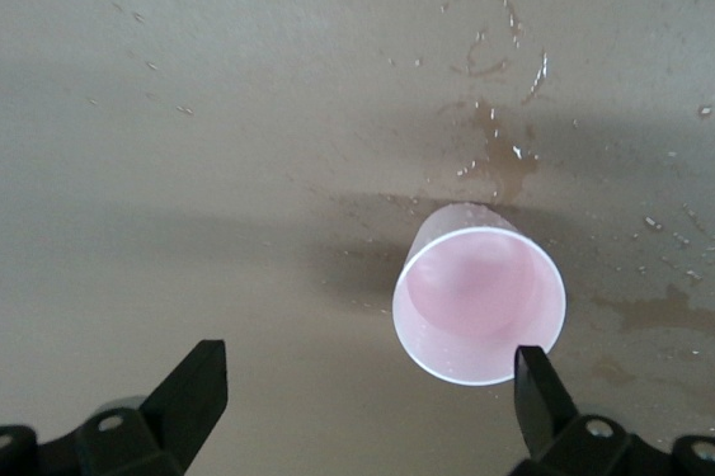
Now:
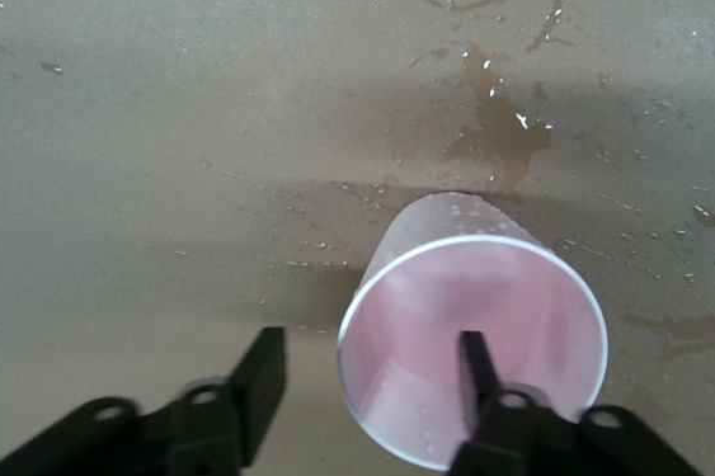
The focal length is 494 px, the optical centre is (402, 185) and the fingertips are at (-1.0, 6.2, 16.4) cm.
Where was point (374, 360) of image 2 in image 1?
[412, 317]
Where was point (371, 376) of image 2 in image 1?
[411, 327]
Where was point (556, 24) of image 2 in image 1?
[542, 86]
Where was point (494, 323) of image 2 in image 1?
[491, 294]
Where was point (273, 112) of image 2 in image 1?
[340, 143]
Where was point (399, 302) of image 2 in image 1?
[427, 279]
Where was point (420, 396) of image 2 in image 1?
[443, 341]
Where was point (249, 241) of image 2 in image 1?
[318, 236]
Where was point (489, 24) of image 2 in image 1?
[494, 85]
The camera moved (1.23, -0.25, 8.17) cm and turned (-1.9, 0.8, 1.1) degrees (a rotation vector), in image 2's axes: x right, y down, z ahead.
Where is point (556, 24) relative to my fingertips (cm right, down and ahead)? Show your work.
Same point in image 1: (542, 86)
Lens distortion: small
Corrected for the turn = (542, 86) rotated by (1.9, -0.8, -1.1) degrees = (533, 67)
Parallax in y = 67 - 24 = 43 px
Pixels from centre = 67 - 185 = -118 px
Depth = (focal length · move down - pixels from centre · move ahead) / parallax = (494 · (-0.25) - (-118) · 8.17) / 43 = (-123.5 - (-964.06)) / 43 = 840.56 / 43 = 19.5 cm
Right of the camera = (x - centre x) · depth / focal length = (556 - 402) · 19.5 / 494 = 6.1 cm
Down from the camera = (y - centre y) · depth / focal length = (24 - 185) · 19.5 / 494 = -6.4 cm
Offset = (right, down, depth) - fingertips = (6.1, -6.4, 19.5) - (-1.0, 6.2, 16.4) = (7.1, -12.6, 3.1) cm
Between the fingers? no
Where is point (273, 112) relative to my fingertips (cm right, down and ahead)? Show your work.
Same point in image 1: (340, 143)
Lens distortion: small
Corrected for the turn = (340, 143) rotated by (1.9, -0.8, -1.1) degrees = (332, 128)
Parallax in x = 332 - 273 = 59 px
Pixels from centre = 332 - 402 = -70 px
Depth = (focal length · move right - pixels from centre · move ahead) / parallax = (494 · 1.23 - (-70) · 8.17) / 59 = (607.62 - (-571.9)) / 59 = 1179.52 / 59 = 20.0 cm
Right of the camera = (x - centre x) · depth / focal length = (273 - 402) · 20.0 / 494 = -5.2 cm
Down from the camera = (y - centre y) · depth / focal length = (112 - 185) · 20.0 / 494 = -3.0 cm
Offset = (right, down, depth) - fingertips = (-5.2, -3.0, 20.0) - (-1.0, 6.2, 16.4) = (-4.2, -9.2, 3.6) cm
Between the fingers? no
